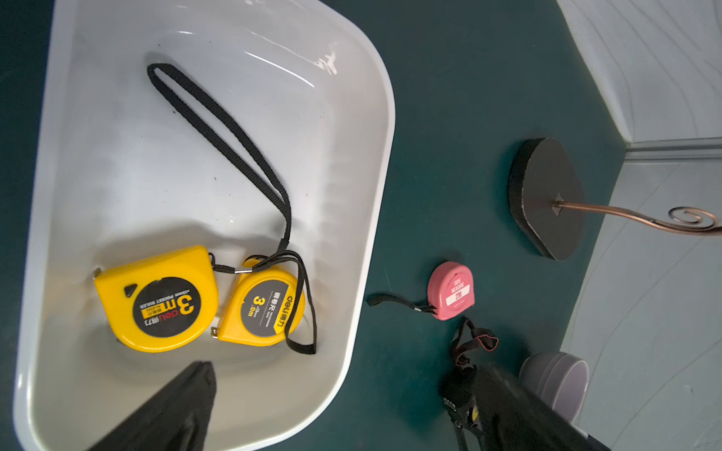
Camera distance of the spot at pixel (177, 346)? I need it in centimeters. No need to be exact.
approximately 16 cm
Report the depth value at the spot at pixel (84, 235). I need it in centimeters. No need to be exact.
approximately 14 cm
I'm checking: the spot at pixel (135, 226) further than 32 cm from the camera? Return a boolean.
false
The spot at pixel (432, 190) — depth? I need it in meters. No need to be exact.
approximately 0.30 m
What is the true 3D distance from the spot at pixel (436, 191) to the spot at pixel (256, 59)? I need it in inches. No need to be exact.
approximately 8 in
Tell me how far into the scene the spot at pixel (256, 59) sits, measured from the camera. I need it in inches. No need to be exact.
approximately 7 in
